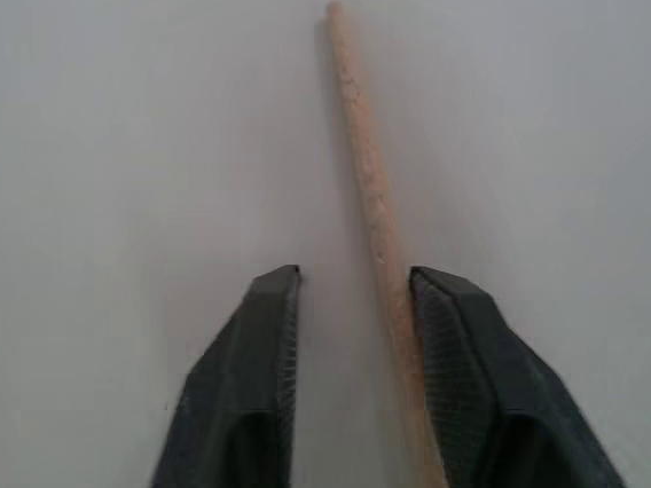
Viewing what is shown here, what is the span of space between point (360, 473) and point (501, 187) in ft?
0.24

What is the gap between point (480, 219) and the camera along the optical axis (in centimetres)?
10.7

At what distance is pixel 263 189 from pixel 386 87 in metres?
0.04

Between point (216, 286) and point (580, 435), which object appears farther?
point (216, 286)

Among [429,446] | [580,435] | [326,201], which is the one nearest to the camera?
[580,435]

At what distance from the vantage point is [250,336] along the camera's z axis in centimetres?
6.9

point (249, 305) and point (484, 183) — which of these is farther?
point (484, 183)

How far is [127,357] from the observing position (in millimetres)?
98

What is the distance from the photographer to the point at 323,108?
4.40 inches

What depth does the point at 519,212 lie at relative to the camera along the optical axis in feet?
0.35

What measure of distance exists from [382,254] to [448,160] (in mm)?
30

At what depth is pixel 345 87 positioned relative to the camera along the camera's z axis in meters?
0.11

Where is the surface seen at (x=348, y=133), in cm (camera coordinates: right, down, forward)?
(0.6, -2.7, 10.9)

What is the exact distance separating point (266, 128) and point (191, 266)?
0.124 feet

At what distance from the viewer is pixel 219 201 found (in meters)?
0.11

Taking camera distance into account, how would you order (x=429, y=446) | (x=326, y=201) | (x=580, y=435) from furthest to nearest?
(x=326, y=201) → (x=429, y=446) → (x=580, y=435)

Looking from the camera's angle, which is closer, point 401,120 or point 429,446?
point 429,446

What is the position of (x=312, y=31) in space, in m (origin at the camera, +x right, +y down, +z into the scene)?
(-0.003, -0.055, 0.117)

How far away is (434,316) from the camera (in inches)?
3.10

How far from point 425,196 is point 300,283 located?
0.117 ft

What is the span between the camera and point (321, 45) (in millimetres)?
116

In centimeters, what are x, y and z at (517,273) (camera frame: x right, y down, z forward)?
(4.4, 0.7, 10.5)
